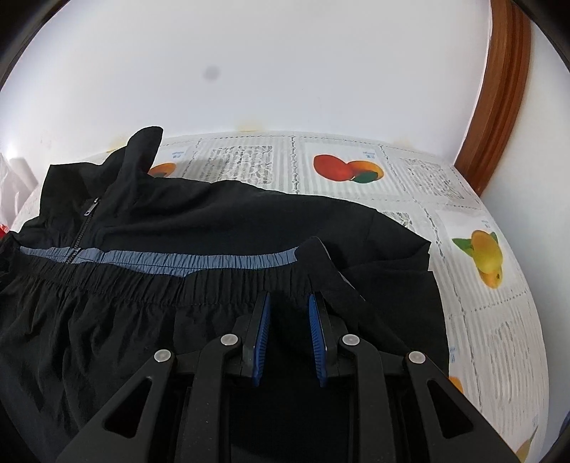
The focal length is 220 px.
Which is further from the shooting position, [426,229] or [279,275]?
[426,229]

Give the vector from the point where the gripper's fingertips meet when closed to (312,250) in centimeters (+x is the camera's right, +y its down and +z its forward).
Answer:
(1.4, -3.1, 1.1)

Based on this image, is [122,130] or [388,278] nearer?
[388,278]

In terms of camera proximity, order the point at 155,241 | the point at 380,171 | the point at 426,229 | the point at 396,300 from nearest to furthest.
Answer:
1. the point at 396,300
2. the point at 155,241
3. the point at 426,229
4. the point at 380,171

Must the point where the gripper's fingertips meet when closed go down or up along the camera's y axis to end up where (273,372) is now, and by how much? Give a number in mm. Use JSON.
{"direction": "down", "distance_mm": 32}

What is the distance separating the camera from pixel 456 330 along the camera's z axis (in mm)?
127

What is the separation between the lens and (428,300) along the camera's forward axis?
0.422 feet

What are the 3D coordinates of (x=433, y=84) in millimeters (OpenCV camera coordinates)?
(202, -222, 202)

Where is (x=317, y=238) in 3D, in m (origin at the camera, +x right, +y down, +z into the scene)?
(0.018, -0.003, 0.145)

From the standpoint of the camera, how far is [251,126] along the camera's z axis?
0.904 feet

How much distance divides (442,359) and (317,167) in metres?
0.223

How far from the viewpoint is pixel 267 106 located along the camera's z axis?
9.95 inches

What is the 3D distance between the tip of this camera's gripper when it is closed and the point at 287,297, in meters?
0.004

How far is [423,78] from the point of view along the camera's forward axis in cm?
19.9

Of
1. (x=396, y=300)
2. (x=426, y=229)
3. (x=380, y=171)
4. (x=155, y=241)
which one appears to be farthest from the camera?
(x=380, y=171)

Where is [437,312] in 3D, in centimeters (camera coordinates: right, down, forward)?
(10.3, 4.9, 12.3)

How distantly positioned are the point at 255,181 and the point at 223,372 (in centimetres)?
19.1

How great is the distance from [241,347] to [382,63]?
0.323m

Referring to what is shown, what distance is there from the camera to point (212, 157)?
0.250 m

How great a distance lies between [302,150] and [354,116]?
9.3 cm

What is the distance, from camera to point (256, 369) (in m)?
0.068

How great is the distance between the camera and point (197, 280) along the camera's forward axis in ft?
0.444

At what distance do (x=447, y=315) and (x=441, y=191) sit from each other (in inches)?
6.83

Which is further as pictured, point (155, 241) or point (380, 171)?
point (380, 171)

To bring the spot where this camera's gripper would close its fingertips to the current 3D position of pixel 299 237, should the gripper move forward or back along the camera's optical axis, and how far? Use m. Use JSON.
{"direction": "forward", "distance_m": 0.026}

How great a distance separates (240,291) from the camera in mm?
129

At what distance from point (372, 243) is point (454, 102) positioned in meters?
0.293
